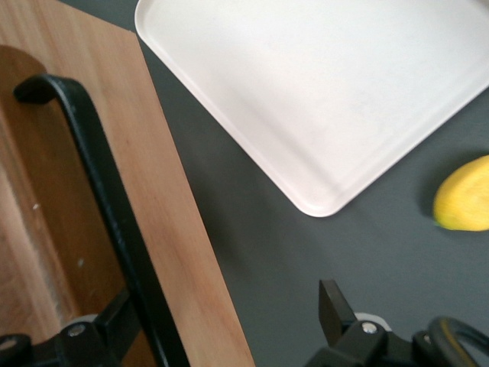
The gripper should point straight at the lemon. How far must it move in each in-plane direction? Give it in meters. 0.207 to the right, then 0.017 up
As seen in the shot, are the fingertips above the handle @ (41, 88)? no
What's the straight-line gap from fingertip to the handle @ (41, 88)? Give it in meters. 0.126
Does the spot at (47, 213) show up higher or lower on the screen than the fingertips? higher
